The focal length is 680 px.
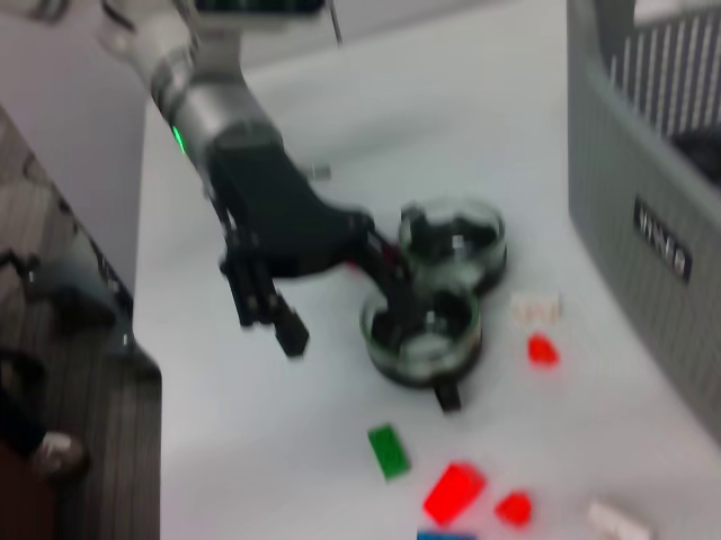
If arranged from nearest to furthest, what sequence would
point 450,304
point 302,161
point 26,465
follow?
point 450,304 → point 302,161 → point 26,465

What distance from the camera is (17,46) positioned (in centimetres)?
73.7

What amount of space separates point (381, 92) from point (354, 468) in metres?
0.44

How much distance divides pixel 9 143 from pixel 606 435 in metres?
2.63

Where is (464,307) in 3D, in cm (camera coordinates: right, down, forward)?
(6.3, 2.2, 44.1)

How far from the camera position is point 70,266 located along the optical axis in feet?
5.57

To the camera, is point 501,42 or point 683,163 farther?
point 501,42

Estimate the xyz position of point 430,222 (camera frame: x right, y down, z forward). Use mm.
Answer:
(48, -39, 515)

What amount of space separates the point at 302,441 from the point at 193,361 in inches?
4.68

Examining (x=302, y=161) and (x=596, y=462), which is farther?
(x=302, y=161)

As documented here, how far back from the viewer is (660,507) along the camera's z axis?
361mm

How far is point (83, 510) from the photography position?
1333 mm

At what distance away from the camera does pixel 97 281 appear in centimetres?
163.3

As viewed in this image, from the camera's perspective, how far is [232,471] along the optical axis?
431 millimetres

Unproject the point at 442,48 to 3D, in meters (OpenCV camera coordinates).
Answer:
(0.083, -0.250, 0.761)

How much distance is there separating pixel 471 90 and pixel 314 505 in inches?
17.75

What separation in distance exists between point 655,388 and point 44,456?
128.1 centimetres

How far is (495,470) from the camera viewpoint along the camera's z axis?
15.56 inches

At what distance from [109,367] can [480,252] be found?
1.30 m

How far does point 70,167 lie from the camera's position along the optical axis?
2.797ft

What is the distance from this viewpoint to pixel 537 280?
49.1 cm

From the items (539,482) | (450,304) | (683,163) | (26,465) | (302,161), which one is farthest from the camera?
(26,465)

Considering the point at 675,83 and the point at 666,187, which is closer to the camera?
the point at 666,187
